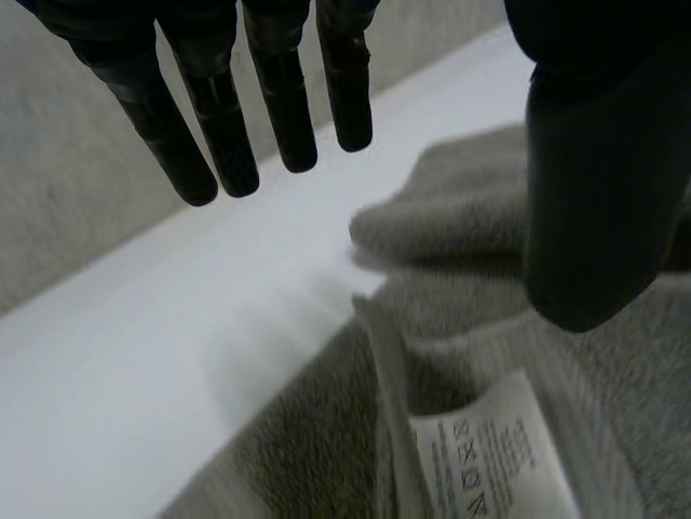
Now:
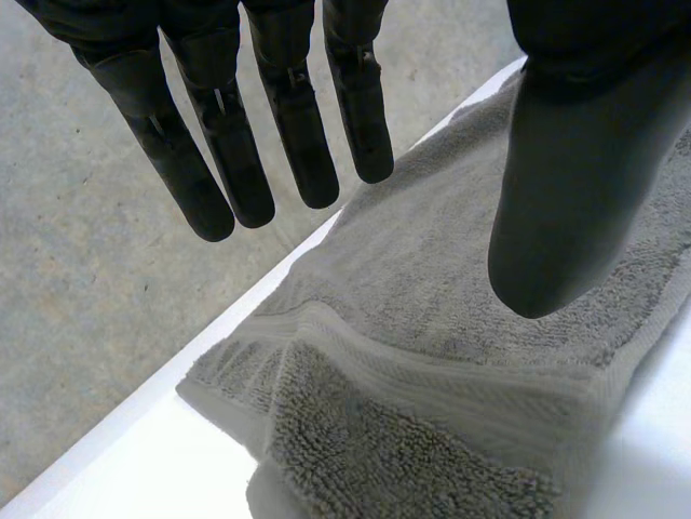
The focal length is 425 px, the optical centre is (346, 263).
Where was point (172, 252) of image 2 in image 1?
[87, 160]
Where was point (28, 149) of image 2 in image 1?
out of view
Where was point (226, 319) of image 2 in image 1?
[139, 246]
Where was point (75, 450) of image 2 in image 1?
out of view
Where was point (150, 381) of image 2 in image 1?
[46, 295]
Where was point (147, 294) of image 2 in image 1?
[52, 202]
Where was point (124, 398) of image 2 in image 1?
[15, 307]
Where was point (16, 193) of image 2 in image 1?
out of view
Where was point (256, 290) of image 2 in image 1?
[179, 219]
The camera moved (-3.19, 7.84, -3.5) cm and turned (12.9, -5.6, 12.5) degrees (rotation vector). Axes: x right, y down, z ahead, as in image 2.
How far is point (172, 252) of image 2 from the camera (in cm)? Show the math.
Same point in image 1: (87, 160)
Lens distortion: small
With the camera's turn undone = (87, 160) rotated by (-12.9, 5.6, -12.5) degrees = (139, 310)
Disparity in y = 310 − 252 = 58 px
Pixels from centre = 310 − 263 = 47 px
Depth = (focal length × move down − pixels from centre × move ahead) / disparity = (425 × 7.84 − 47 × (-3.5)) / 58 = (3332 − (-164.5)) / 58 = 3496.5 / 58 = 60.3 cm
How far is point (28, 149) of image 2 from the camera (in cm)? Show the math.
Same point in image 1: out of view, so can't triangulate
Depth ≈ 52.8 cm
